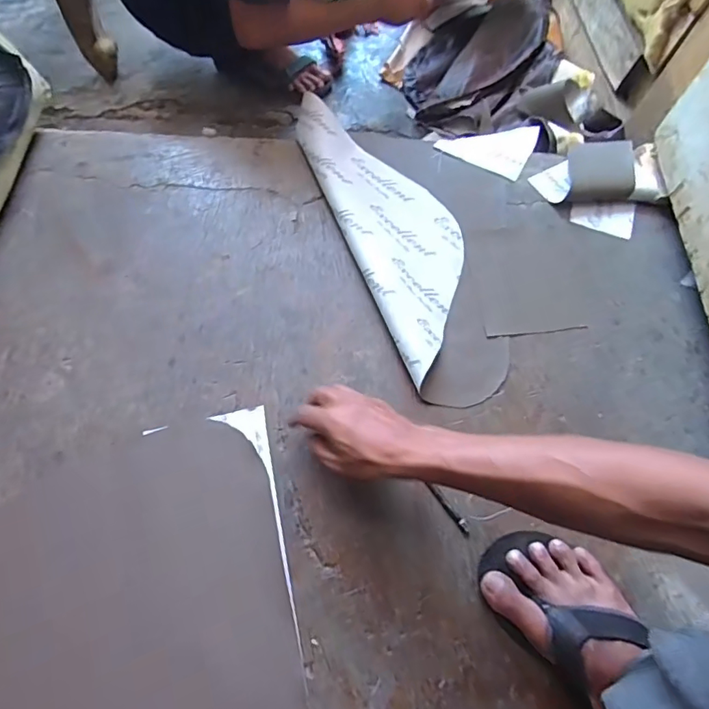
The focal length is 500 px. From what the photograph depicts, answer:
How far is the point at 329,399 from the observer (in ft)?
1.697

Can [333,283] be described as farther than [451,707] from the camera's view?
Yes

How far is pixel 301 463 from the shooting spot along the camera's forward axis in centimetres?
59.2

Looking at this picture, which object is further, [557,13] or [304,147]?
[557,13]

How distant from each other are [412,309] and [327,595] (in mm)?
338

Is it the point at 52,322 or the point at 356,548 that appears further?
the point at 52,322

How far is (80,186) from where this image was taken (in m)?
0.700

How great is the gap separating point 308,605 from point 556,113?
869mm

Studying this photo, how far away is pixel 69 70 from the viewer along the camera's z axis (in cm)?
94.6

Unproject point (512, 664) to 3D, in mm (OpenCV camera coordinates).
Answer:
(158, 307, 535)

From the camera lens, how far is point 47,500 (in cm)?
56.1

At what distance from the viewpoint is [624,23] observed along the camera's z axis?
0.814 m

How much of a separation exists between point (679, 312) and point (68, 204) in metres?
0.858

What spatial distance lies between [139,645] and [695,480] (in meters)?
0.526

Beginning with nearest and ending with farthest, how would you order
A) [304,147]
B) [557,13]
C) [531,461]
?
[531,461], [304,147], [557,13]

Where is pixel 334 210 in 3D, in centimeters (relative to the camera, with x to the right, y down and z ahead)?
(-2.9, -20.8, 69.2)

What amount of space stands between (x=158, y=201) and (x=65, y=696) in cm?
58.4

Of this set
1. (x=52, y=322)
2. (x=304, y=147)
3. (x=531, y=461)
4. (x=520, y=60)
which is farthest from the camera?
(x=520, y=60)

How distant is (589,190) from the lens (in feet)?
2.535

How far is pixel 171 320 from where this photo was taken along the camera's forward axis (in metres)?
0.645

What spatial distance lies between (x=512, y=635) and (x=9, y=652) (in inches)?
19.78

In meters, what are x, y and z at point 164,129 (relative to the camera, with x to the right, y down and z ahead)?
(-0.369, -0.440, 0.924)

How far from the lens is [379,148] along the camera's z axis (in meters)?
0.757
